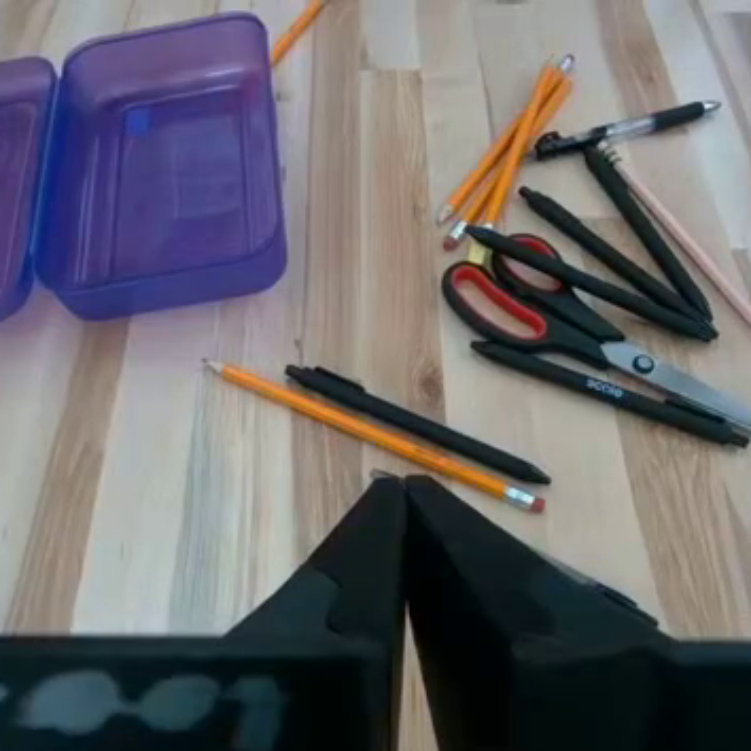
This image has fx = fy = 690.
**Is the orange pencil at <315, 410>'s pixel column index in the image lower than the scissors at <537, 321>'s?**
yes

**Pushing the orange pencil at <315, 410> away from the scissors at <537, 321>: right or left, camera view?**
left

**To slip past the pen at <550, 147> without contact, should the gripper travel along the right or left part of the frame?**
left

